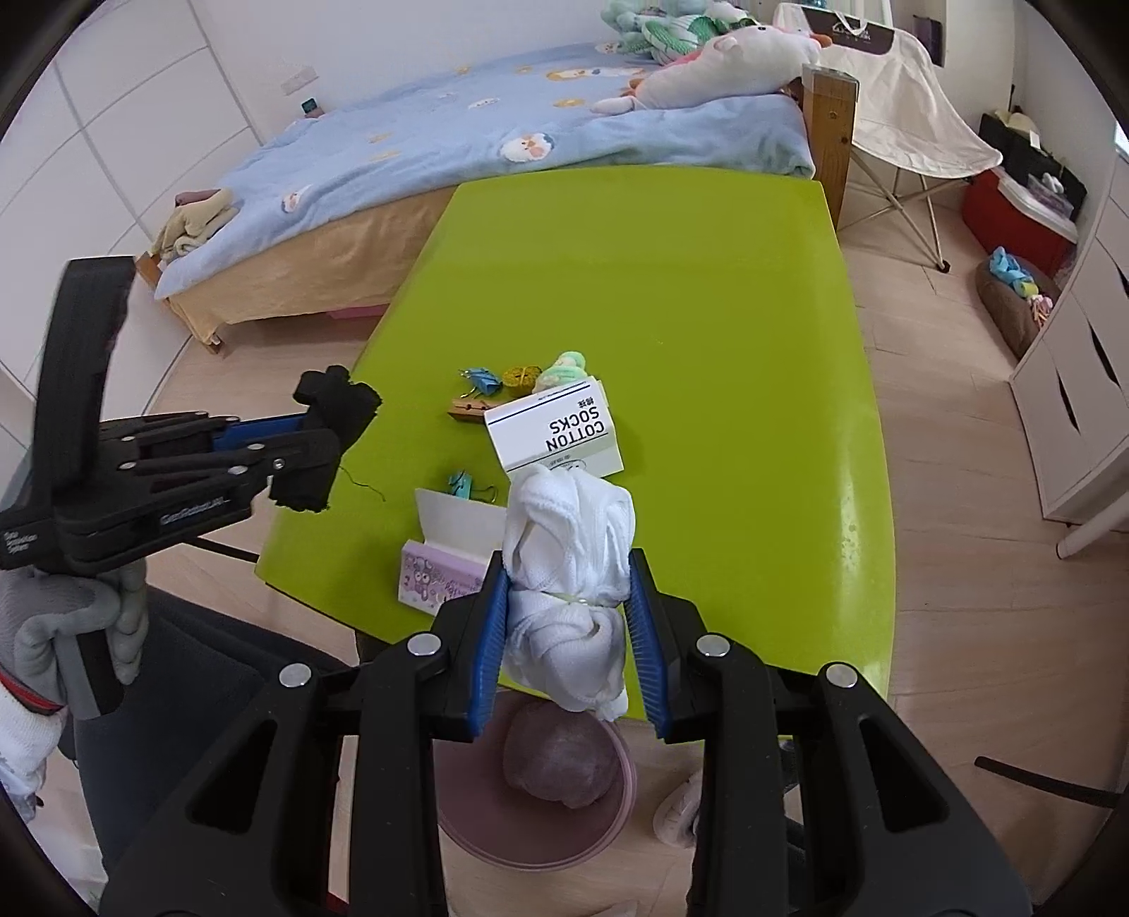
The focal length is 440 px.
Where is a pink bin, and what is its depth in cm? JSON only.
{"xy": [537, 784], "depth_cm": 45.3}
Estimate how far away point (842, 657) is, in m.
0.185
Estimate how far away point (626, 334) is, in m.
0.323
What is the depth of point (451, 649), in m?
0.079
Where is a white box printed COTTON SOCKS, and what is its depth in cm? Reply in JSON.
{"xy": [558, 434], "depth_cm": 23.5}
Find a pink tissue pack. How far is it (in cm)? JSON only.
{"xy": [442, 579], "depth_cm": 23.6}
